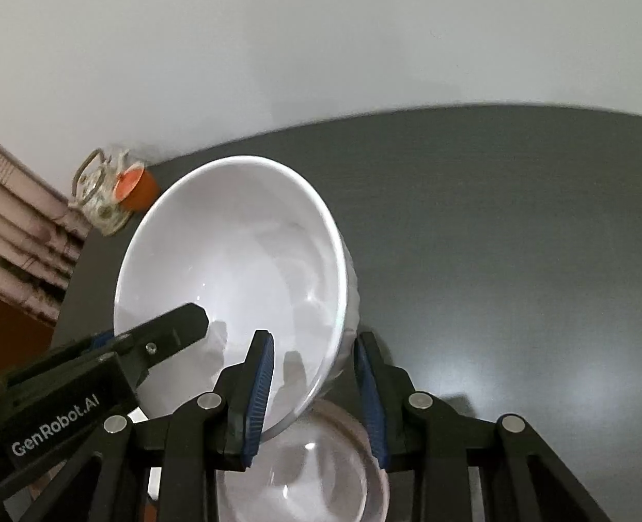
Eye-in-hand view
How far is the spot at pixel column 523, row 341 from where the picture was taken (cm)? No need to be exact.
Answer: Somewhere near 25 cm.
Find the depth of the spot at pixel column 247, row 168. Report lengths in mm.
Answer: Roughly 130 mm.
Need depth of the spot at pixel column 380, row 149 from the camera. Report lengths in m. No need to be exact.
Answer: 0.41 m or so.
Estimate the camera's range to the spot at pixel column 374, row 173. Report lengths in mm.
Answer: It's 391 mm away.
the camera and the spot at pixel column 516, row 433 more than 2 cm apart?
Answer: yes
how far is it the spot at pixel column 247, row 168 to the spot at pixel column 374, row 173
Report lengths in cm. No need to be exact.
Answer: ~29 cm
